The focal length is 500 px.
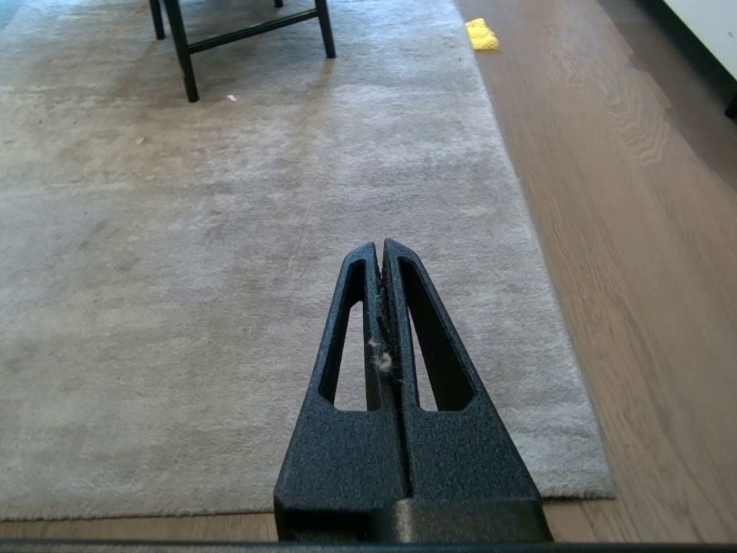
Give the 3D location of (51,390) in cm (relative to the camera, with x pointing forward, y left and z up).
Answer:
(77.6, 52.1, -18.7)

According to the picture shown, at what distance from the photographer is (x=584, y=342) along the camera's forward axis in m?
0.831

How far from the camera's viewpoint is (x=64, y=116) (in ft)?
4.021

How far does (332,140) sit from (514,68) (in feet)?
1.804

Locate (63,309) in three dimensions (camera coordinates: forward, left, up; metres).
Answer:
(0.868, 0.557, -0.060)

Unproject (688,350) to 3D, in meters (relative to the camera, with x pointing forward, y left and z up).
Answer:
(0.819, -0.508, -0.119)

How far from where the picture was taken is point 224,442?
0.726 metres

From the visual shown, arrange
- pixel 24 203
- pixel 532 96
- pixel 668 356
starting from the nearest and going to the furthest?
pixel 668 356
pixel 24 203
pixel 532 96

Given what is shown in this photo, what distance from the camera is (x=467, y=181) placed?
1.058 meters

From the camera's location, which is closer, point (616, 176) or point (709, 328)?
point (709, 328)

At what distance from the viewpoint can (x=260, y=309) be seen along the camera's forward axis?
86.7cm

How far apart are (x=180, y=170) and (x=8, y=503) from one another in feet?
2.318

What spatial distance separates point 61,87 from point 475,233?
3.857ft

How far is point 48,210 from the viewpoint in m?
1.020

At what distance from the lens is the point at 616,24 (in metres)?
1.465

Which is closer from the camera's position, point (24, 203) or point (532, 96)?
point (24, 203)

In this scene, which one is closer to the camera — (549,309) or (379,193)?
(549,309)

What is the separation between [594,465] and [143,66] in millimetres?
1434

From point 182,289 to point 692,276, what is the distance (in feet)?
2.999

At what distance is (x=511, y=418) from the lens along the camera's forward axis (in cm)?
74.6

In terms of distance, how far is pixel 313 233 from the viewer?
974mm

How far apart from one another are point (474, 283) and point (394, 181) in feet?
0.976

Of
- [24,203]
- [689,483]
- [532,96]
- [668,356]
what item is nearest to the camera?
[689,483]
